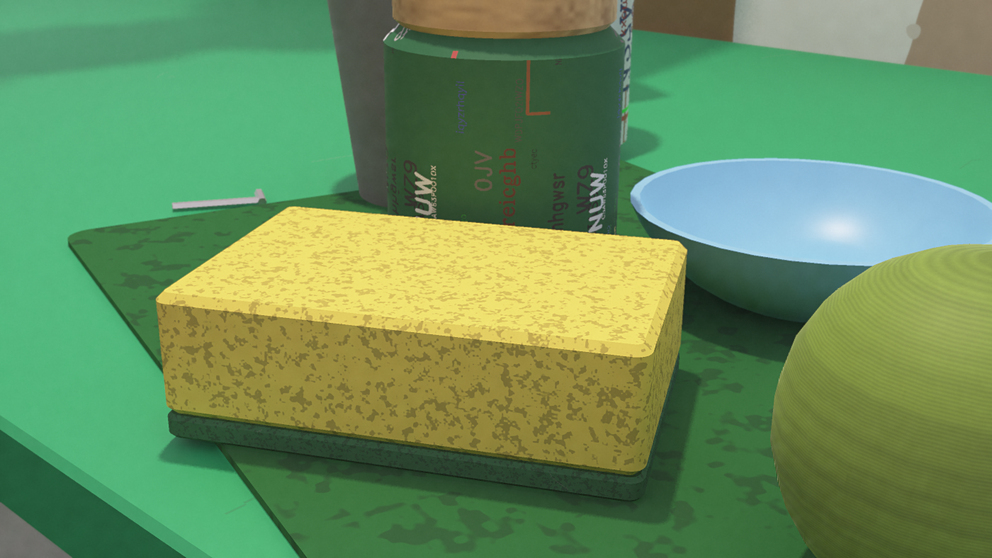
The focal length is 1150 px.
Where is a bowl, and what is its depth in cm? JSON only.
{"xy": [799, 225], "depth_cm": 40.1}
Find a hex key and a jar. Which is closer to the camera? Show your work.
Hex key: pixel (220, 203), depth ≈ 45.5 cm
Jar: pixel (505, 112), depth ≈ 31.1 cm
Depths: 31.1 < 45.5
Answer: jar
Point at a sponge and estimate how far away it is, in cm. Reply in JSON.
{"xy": [432, 348], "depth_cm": 24.7}
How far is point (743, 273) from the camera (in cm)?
32.0
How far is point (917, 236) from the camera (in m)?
0.379
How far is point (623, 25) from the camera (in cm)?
50.6
